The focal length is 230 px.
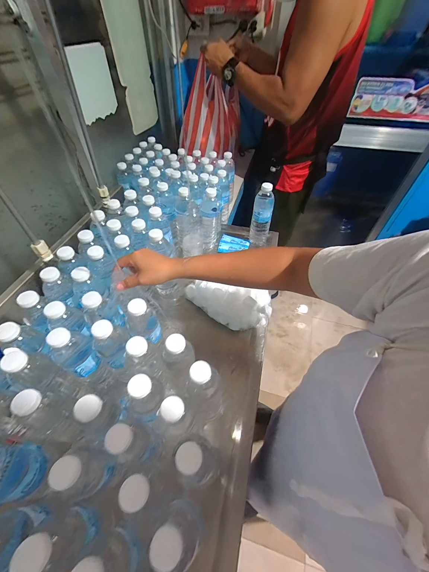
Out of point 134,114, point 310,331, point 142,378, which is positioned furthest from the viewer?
point 310,331

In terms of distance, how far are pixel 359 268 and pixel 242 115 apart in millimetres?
1196

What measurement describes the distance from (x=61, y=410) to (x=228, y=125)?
1.159 m

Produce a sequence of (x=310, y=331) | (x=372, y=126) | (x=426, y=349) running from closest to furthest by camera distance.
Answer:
1. (x=426, y=349)
2. (x=372, y=126)
3. (x=310, y=331)

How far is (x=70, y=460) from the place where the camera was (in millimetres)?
277

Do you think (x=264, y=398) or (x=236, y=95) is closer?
(x=236, y=95)

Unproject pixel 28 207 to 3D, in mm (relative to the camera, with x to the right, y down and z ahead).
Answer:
(-517, -218, 641)

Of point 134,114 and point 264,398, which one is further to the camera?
point 264,398

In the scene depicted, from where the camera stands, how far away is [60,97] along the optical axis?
0.633 metres

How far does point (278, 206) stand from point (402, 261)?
0.944 meters

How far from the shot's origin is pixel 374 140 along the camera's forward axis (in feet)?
4.048

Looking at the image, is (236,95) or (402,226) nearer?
(236,95)

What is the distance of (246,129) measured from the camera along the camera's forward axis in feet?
4.008

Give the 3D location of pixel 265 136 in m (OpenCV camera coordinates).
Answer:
(0.266, -0.785, 1.209)

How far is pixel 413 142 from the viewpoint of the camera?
4.015 feet

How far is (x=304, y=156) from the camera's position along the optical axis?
961 mm

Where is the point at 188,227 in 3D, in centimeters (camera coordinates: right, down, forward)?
(-7.8, -17.5, 69.4)

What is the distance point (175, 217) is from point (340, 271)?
54.0 cm

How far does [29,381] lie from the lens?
37.6 centimetres

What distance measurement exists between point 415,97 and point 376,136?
0.190 m

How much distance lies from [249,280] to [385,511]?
0.317m

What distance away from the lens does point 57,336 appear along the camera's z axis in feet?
1.203

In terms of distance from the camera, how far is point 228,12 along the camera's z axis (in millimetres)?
998
